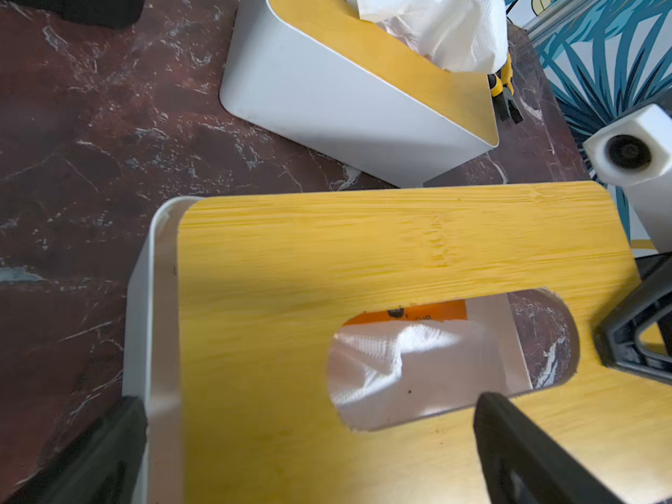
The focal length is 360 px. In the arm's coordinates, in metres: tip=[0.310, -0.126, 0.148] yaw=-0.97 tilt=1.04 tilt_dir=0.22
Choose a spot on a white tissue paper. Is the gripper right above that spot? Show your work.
White tissue paper: at (440, 8)
Spot straight below the gripper: (269, 407)
Gap right in the picture ≈ 0.102 m
Gap up in the picture ≈ 0.219 m
Picture right, in the arm's axes = (cos(yaw), sin(yaw)) = (cos(-0.97), sin(-0.97)) = (0.565, -0.825)
Picture up, in the arm's axes = (-sin(yaw), cos(yaw)) = (0.825, 0.565)
Move = gap right × picture right + gap up × picture up = 0.102 × (0.565, -0.825) + 0.219 × (0.825, 0.565) = (0.238, 0.040) m
New position = tip + move = (0.310, -0.126) + (0.238, 0.040) = (0.548, -0.086) m
Distance to move = √(0.238² + 0.040²) = 0.241 m
Lined up (within 0.02 m)? 0.241 ≥ 0.02, so no
